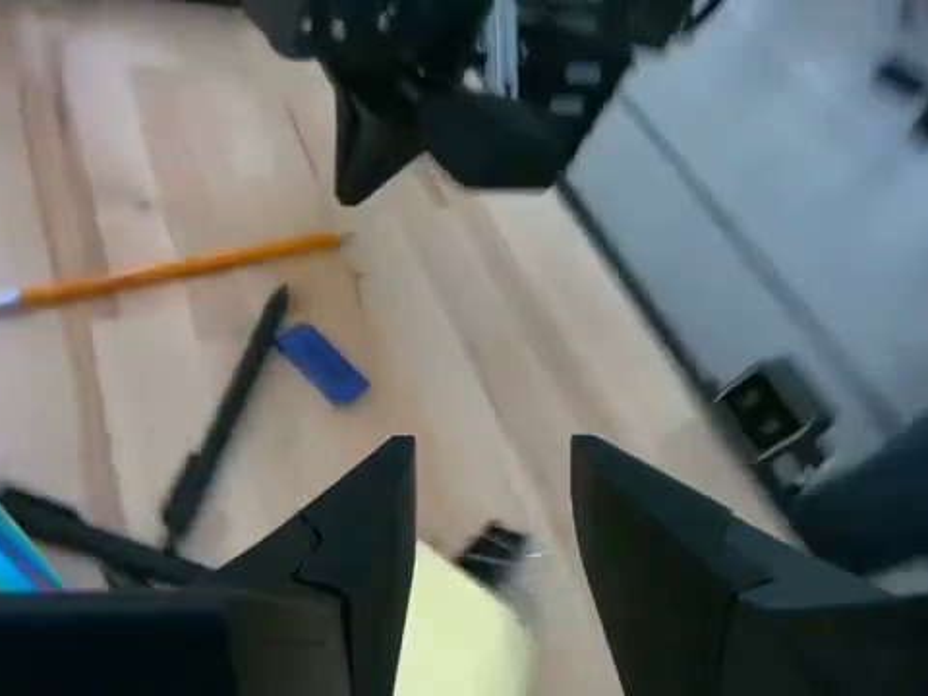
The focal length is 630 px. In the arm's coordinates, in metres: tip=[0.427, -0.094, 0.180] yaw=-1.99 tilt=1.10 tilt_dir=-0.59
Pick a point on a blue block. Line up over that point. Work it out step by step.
Blue block: at (321, 364)
Where the gripper would land: below the image
Offset right in the image ≈ -0.022 m
Offset up in the image ≈ 0.145 m
Image right, in the arm's axes = (cos(yaw), sin(yaw)) = (cos(-1.99), sin(-1.99)) = (-0.407, -0.913)
Image up, in the arm's axes = (-sin(yaw), cos(yaw)) = (0.913, -0.407)
Move = offset right * image right + offset up * image up = -0.022 * (-0.407, -0.913) + 0.145 * (0.913, -0.407) = (0.141, -0.039) m
Target = tip + move = (0.427, -0.094) + (0.141, -0.039) = (0.568, -0.133) m
Length of the move = sqrt(0.141^2 + (-0.039)^2) = 0.146 m
Already lined up (within 0.02 m)? 0.146 >= 0.02, so no
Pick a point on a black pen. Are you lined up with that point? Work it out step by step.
Black pen: at (227, 418)
Where the gripper would land: below the image
Offset right in the image ≈ -0.058 m
Offset up in the image ≈ 0.104 m
Image right, in the arm's axes = (cos(yaw), sin(yaw)) = (cos(-1.99), sin(-1.99)) = (-0.407, -0.913)
Image up, in the arm's axes = (-sin(yaw), cos(yaw)) = (0.913, -0.407)
Move = offset right * image right + offset up * image up = -0.058 * (-0.407, -0.913) + 0.104 * (0.913, -0.407) = (0.119, 0.011) m
Target = tip + move = (0.427, -0.094) + (0.119, 0.011) = (0.546, -0.083) m
Length of the move = sqrt(0.119^2 + 0.011^2) = 0.120 m
Lined up (within 0.02 m)? 0.120 >= 0.02, so no
